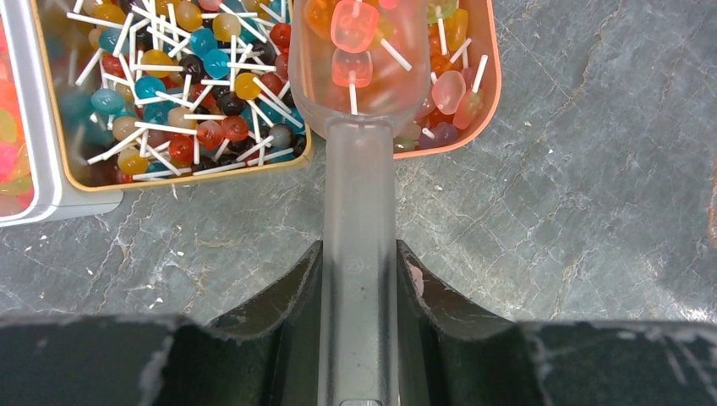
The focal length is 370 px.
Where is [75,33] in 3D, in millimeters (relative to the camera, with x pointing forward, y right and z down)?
(187, -150, -88)

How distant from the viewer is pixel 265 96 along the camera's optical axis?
0.652 feet

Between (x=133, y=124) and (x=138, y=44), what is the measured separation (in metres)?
0.04

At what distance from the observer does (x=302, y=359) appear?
7.5 centimetres

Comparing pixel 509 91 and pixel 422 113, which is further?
pixel 509 91

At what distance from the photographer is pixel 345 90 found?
140 mm

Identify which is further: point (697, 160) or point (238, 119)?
point (697, 160)

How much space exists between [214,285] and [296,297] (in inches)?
6.18

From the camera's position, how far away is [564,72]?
240mm

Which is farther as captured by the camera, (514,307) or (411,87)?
(514,307)

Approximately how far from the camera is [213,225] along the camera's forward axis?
0.22 metres

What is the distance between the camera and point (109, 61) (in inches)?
7.68

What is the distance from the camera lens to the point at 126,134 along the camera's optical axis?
0.19m

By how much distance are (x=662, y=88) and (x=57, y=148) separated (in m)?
0.36

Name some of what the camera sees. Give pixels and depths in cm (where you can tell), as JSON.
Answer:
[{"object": "clear scoop", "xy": [358, 161]}, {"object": "orange tray", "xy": [498, 68], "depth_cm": 19.0}]

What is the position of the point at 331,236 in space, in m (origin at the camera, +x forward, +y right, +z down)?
(0.123, -0.011, 0.011)

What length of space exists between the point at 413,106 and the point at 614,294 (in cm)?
21.1

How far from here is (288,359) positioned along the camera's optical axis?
6.1 centimetres
